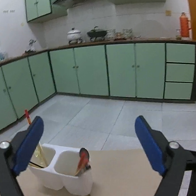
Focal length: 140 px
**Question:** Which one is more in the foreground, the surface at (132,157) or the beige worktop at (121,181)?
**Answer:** beige worktop at (121,181)

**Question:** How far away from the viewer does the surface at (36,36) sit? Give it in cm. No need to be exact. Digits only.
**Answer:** 225

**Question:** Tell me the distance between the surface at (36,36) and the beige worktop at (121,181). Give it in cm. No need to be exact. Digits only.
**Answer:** 270

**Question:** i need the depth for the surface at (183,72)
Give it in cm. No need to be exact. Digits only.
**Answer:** 134

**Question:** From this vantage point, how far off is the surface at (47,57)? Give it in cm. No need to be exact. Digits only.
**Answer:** 196

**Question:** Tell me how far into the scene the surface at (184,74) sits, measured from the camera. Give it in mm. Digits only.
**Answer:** 1345

